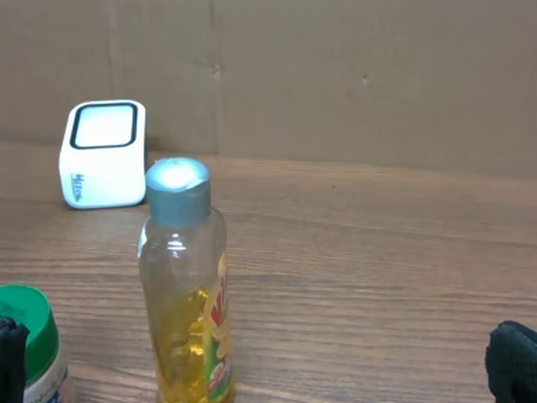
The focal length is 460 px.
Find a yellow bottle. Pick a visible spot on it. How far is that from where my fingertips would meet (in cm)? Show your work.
Where the fingertips would meet: pixel (267, 344), depth ≈ 9.5 cm
Yellow bottle: pixel (181, 241), depth ≈ 22.5 cm
Forward = object depth − fingertip depth = 22.5 − 9.5 = 13.0 cm
Right of the fingertips ≈ -4.2 cm
Down from the fingertips ≈ -0.2 cm
Straight-line distance = √(forward² + right² + down²) = √(13.0² + (-4.2)² + (-0.2)²) = 13.7 cm
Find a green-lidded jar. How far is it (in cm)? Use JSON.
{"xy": [17, 302], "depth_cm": 25.3}
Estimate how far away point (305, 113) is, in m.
0.612
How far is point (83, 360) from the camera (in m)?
0.322
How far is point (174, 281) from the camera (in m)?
0.228
